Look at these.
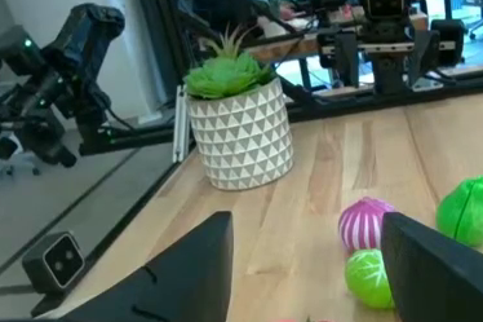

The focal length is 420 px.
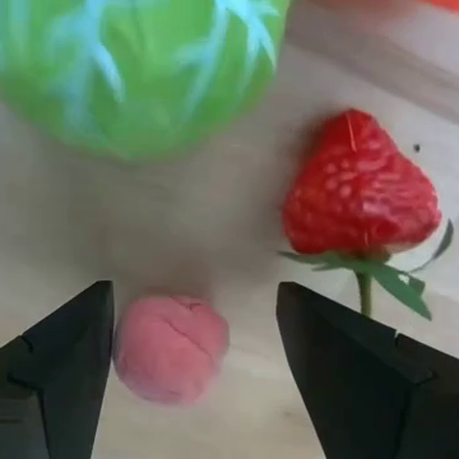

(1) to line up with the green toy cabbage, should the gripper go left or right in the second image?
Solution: left
